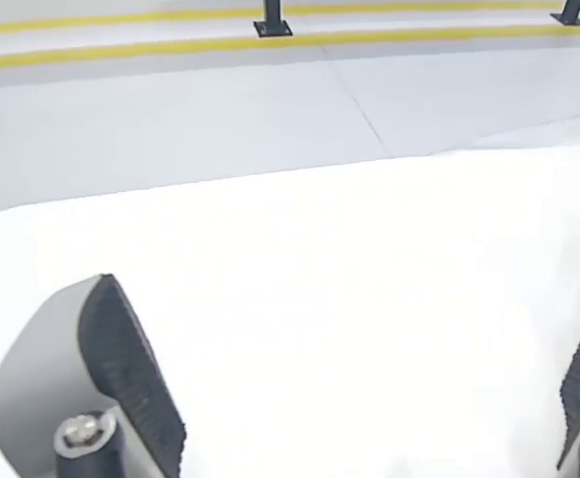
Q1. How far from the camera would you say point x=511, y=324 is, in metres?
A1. 0.31 metres.

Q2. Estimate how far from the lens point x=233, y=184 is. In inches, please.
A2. 17 inches.

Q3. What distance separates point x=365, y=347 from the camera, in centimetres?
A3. 30 centimetres.

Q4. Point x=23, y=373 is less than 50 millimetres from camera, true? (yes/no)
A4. No.

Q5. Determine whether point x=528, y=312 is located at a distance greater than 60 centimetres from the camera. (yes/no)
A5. No.

